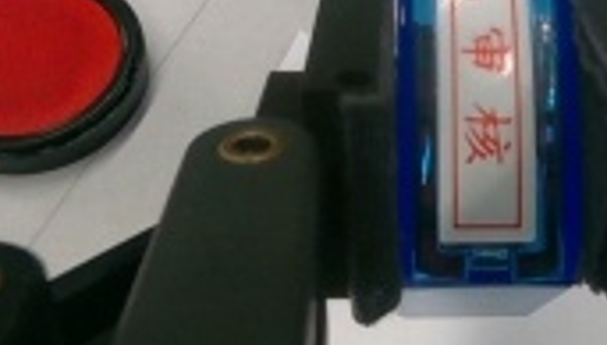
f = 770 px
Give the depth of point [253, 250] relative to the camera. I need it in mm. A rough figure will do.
67
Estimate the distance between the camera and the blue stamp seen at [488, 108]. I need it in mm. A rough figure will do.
96
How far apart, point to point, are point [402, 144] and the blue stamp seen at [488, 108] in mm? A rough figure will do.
12
